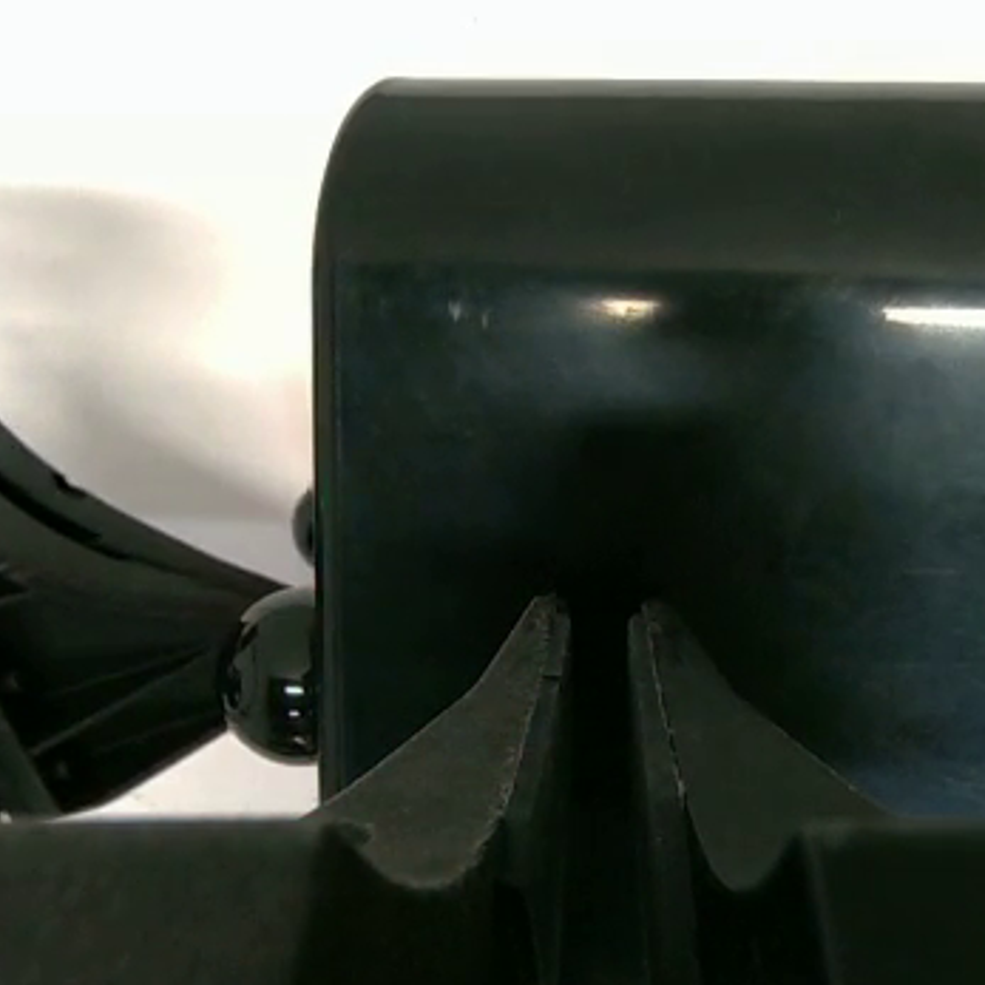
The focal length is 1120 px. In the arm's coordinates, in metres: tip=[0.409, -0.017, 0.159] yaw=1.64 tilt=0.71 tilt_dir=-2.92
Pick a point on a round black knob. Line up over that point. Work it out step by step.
Round black knob: pixel (265, 682)
Spot straight below the gripper: (601, 624)
Offset right in the picture ≈ -0.059 m
Offset up in the picture ≈ -0.019 m
Picture right, in the arm's axes = (cos(yaw), sin(yaw)) = (cos(1.64), sin(1.64)) = (-0.069, 0.998)
Picture up, in the arm's axes = (-sin(yaw), cos(yaw)) = (-0.998, -0.069)
Move = offset right × picture right + offset up × picture up = -0.059 × (-0.069, 0.998) + (-0.019) × (-0.998, -0.069) = (0.023, -0.058) m
Goal = tip + move = (0.409, -0.017) + (0.023, -0.058) = (0.432, -0.075) m
Distance to move = √(0.023² + (-0.058)²) = 0.062 m
Already lined up (within 0.02 m)? 0.062 ≥ 0.02, so no
